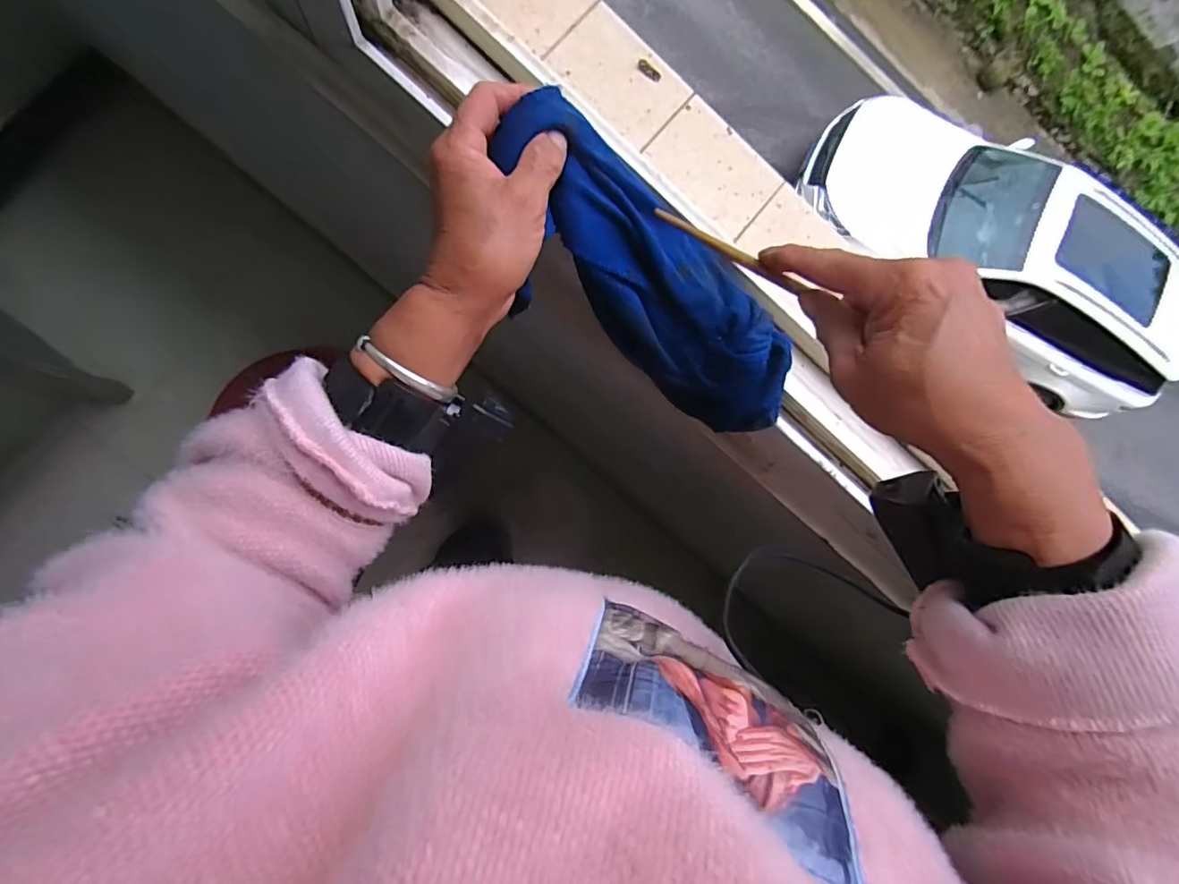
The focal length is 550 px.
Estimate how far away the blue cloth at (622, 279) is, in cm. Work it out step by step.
Edges: (498, 124), (777, 416)
True size ≈ 25.8 cm
Size in the image = sqrt((777 - 498)^2 + (416 - 124)^2) = 404 px
Distance from the camera = focal length * true size / size in the image = 550 * 25.8 / 404 = 35.1 cm
